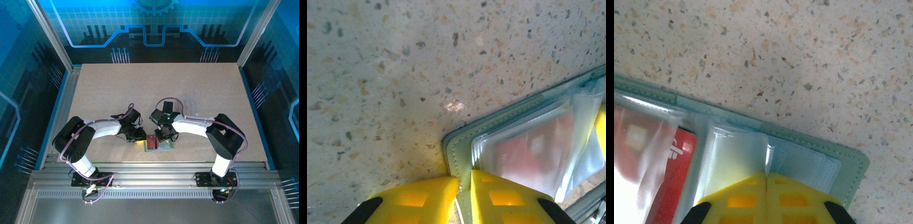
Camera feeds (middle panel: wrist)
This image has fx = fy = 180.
For the next grasp on the sleeve located at (526, 154), shift left or shift right? Answer: right
From what the wrist cam shows, up or down to be dead-on the pale green cover located at (459, 154)? Answer: up
